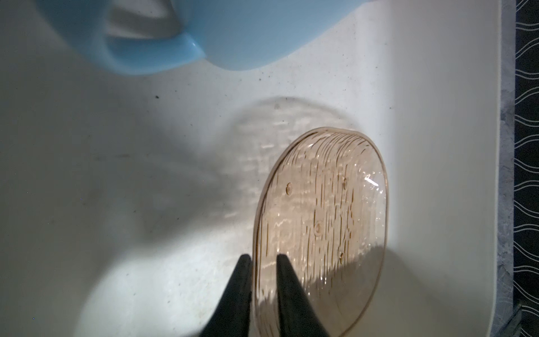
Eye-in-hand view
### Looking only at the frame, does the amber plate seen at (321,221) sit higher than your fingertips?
yes

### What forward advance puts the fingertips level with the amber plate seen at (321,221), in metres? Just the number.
0.058

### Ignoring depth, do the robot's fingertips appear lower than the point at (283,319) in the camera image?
no

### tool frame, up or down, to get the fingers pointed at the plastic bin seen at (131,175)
up

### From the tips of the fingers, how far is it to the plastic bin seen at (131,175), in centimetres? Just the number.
8.6

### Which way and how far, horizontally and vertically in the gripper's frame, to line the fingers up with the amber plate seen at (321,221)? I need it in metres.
0.049 right / 0.029 down

